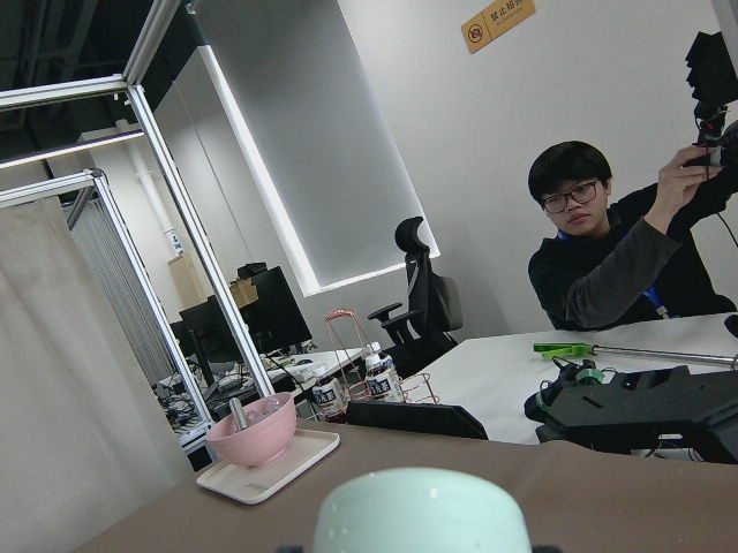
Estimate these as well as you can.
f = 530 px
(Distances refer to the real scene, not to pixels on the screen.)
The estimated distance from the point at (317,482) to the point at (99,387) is 107 cm.
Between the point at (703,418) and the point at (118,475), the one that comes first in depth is the point at (703,418).
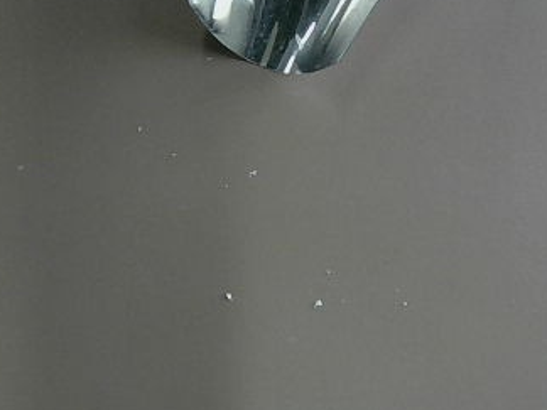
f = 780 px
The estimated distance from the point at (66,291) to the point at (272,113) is 12 cm.
